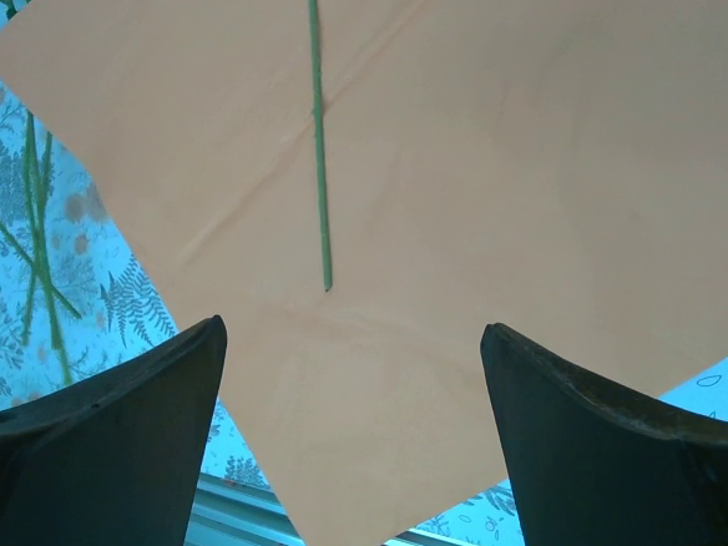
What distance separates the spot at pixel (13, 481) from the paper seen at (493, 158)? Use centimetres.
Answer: 29.3 cm
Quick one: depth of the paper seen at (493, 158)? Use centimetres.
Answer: 30.7 cm
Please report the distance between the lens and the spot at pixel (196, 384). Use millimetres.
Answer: 123 mm
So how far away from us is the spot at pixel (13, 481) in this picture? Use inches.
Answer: 2.3 in
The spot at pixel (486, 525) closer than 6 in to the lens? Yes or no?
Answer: No
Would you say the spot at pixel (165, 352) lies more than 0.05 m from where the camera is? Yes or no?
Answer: Yes
